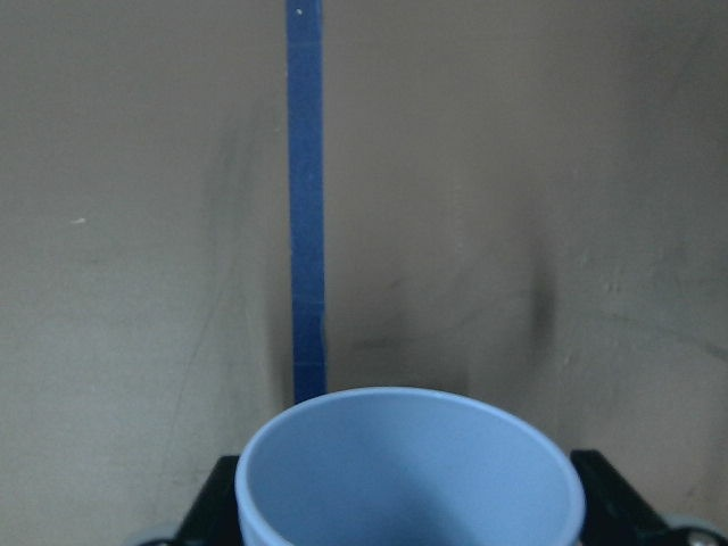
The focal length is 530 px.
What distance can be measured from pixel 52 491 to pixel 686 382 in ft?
0.664

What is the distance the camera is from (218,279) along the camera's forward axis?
0.514ft

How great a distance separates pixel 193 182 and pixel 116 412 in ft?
0.244

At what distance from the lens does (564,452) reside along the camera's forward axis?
6.64 inches

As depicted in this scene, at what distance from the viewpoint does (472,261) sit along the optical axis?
15.9 cm

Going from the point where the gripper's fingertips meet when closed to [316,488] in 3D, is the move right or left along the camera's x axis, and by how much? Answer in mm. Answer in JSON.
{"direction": "left", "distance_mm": 26}

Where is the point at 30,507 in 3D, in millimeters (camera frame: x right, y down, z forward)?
(-105, 73, 165)

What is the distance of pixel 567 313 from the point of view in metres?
0.162

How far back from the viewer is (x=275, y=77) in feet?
0.490

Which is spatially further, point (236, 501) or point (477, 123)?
point (477, 123)

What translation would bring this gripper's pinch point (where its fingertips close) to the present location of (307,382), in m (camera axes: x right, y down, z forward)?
(-0.030, -0.025, 0.002)

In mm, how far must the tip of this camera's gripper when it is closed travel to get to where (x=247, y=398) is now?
52

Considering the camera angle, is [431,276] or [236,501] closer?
[236,501]

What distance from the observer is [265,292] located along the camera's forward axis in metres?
0.158

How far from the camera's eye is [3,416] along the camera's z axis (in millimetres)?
160

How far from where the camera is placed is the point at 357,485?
150mm

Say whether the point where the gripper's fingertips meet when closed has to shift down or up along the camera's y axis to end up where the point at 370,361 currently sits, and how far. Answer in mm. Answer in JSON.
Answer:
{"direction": "up", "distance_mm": 31}

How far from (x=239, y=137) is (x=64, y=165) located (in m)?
0.051

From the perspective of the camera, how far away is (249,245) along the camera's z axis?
0.510 feet

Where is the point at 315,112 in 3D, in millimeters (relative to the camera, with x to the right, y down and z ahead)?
(-14, -47, 151)

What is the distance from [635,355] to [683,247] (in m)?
0.036

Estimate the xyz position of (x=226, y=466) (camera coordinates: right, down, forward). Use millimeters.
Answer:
(-36, 50, 137)

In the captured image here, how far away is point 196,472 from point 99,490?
31mm

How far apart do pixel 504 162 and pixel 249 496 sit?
11.4 centimetres

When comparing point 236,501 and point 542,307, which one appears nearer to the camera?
point 236,501
